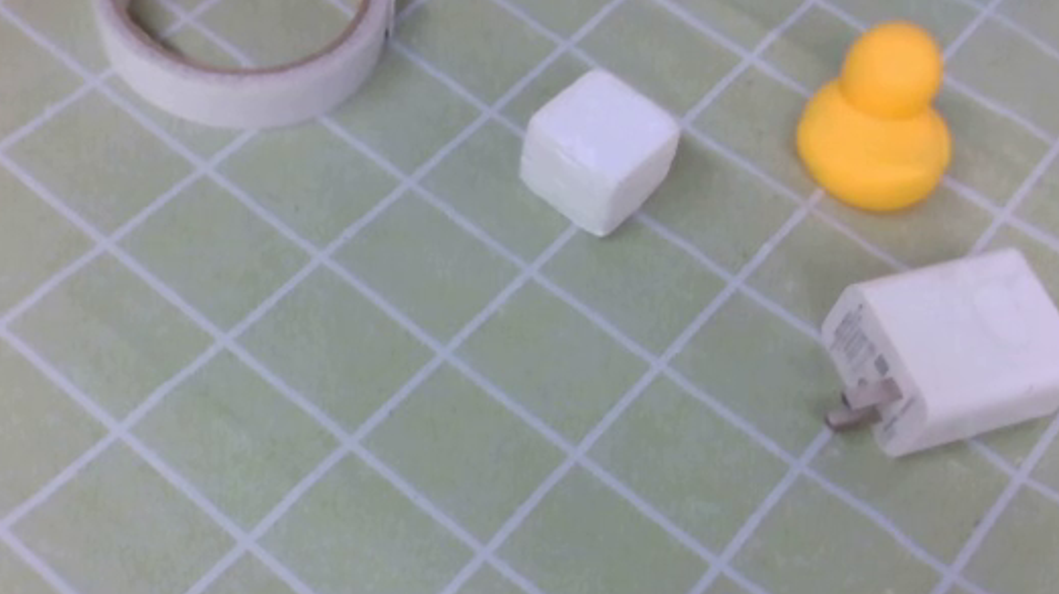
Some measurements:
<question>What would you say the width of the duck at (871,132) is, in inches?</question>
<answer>1.8 inches</answer>
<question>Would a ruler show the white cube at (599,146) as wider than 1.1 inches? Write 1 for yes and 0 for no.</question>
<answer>1</answer>
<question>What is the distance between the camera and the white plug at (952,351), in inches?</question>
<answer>13.4 inches</answer>
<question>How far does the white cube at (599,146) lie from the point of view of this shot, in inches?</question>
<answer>14.5 inches</answer>
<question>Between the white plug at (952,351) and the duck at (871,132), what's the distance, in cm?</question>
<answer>8.4 centimetres</answer>
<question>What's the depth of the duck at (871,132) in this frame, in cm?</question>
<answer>38.4 centimetres</answer>
